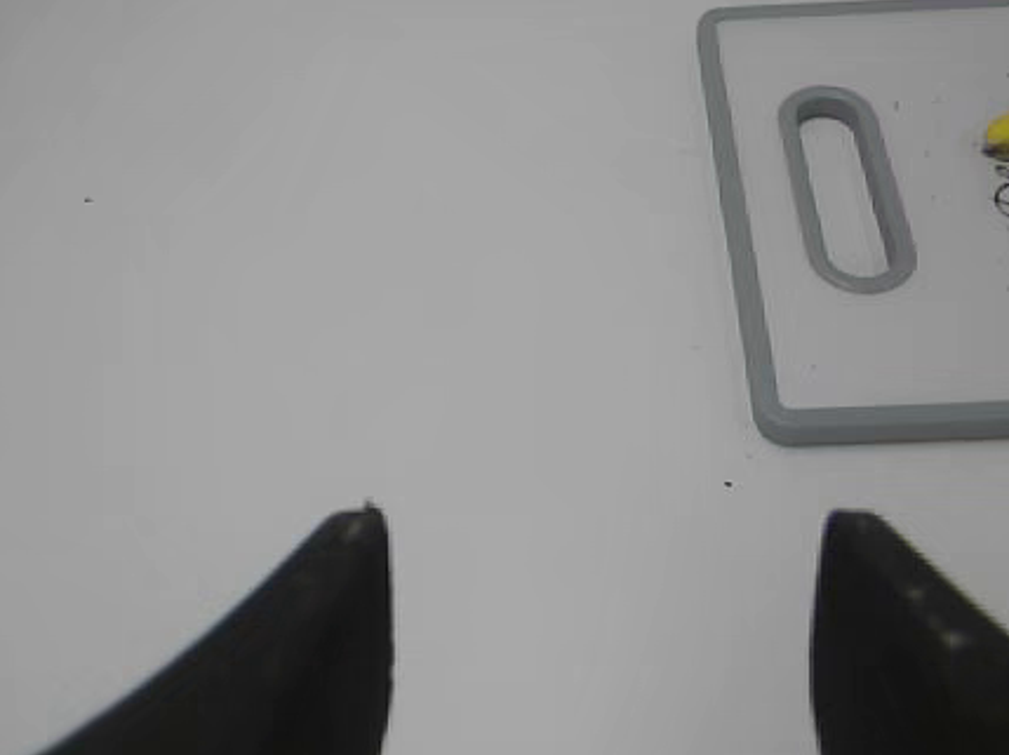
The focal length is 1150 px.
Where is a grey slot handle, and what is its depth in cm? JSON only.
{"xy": [838, 104], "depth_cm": 48.7}
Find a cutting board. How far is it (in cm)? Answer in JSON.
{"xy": [937, 290], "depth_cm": 42.2}
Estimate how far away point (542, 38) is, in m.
0.527
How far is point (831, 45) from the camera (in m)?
0.512
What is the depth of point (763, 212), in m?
0.449
